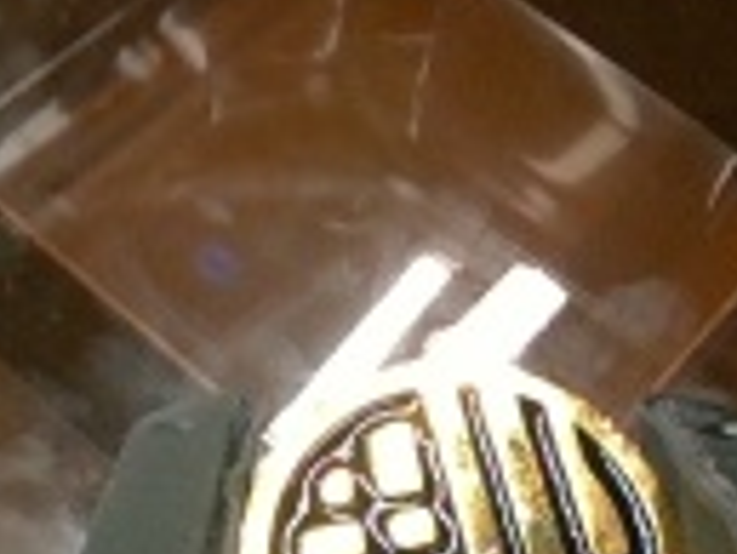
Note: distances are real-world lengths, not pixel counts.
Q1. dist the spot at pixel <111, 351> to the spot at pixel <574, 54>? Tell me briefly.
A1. I'd say 0.118 meters.

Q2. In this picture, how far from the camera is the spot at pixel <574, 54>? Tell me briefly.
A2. 0.241 meters or so.

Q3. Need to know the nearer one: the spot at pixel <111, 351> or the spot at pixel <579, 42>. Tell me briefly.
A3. The nearer one is the spot at pixel <111, 351>.

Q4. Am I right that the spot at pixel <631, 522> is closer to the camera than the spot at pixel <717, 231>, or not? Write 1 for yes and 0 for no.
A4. 1

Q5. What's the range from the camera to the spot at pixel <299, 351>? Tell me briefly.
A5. The depth is 0.206 meters.

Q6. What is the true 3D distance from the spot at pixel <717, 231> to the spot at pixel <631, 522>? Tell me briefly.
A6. The distance is about 0.141 meters.

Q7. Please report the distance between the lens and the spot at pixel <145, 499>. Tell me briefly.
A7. Depth: 0.083 meters.

